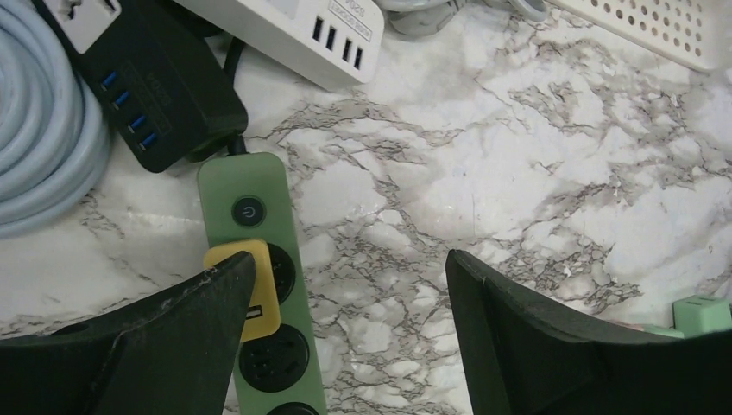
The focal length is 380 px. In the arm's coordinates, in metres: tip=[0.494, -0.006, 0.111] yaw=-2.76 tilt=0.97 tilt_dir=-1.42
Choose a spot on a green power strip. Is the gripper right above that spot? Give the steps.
Green power strip: pixel (242, 181)
Spot straight below the gripper: (309, 250)
Offset right in the image: about -0.041 m
Offset up in the image: about 0.038 m
Image right, in the arm's axes = (cos(yaw), sin(yaw)) = (cos(-2.76), sin(-2.76)) = (-0.928, -0.372)
Image up, in the arm's axes = (-sin(yaw), cos(yaw)) = (0.372, -0.928)
Move = offset right * image right + offset up * image up = -0.041 * (-0.928, -0.372) + 0.038 * (0.372, -0.928) = (0.052, -0.020) m
Target = tip + move = (0.494, -0.006) + (0.052, -0.020) = (0.546, -0.026) m
Length of the move = sqrt(0.052^2 + (-0.020)^2) = 0.056 m
Lined up (within 0.02 m)? 0.056 >= 0.02, so no
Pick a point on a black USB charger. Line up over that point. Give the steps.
Black USB charger: pixel (148, 68)
Spot straight below the gripper: (309, 250)
Offset right in the image: about -0.082 m
Offset up in the image: about 0.083 m
Image right, in the arm's axes = (cos(yaw), sin(yaw)) = (cos(-2.76), sin(-2.76)) = (-0.928, -0.372)
Image up, in the arm's axes = (-sin(yaw), cos(yaw)) = (0.372, -0.928)
Move = offset right * image right + offset up * image up = -0.082 * (-0.928, -0.372) + 0.083 * (0.372, -0.928) = (0.107, -0.047) m
Target = tip + move = (0.494, -0.006) + (0.107, -0.047) = (0.601, -0.053) m
Length of the move = sqrt(0.107^2 + (-0.047)^2) = 0.117 m
Lined up to begin with (within 0.02 m)? 0.117 >= 0.02, so no
